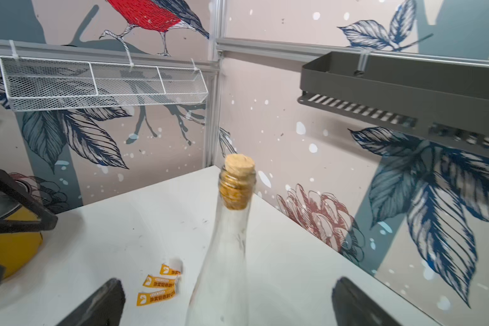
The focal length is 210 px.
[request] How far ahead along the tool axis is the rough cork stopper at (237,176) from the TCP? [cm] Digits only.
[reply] 7.1
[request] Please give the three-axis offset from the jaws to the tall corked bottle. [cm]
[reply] left: 1.0; down: 11.7; forward: 5.8
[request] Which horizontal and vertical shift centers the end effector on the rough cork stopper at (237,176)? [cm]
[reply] right: 0.5; up: 1.4
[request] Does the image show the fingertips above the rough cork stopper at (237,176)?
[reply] no
